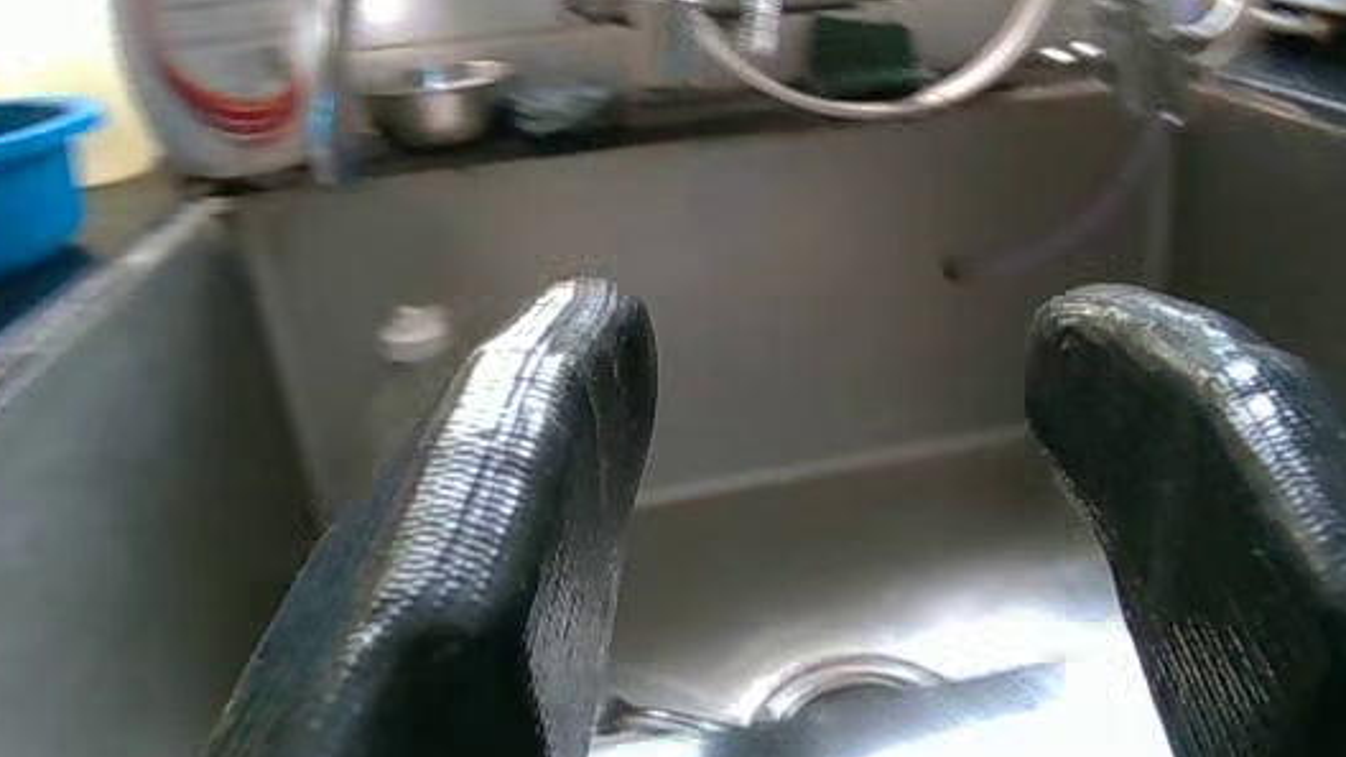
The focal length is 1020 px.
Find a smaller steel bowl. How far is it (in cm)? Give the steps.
Pixel: (426, 108)
Edges: (368, 104), (495, 104)
Size in pixels = 495 - 368 = 127 px
Physical size: about 6.3 cm
Distance = focal length * physical size / size in pixels = 1020 * 6.3 / 127 = 50.6 cm
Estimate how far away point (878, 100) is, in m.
0.57
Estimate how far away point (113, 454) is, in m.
0.36
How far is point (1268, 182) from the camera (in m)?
0.52
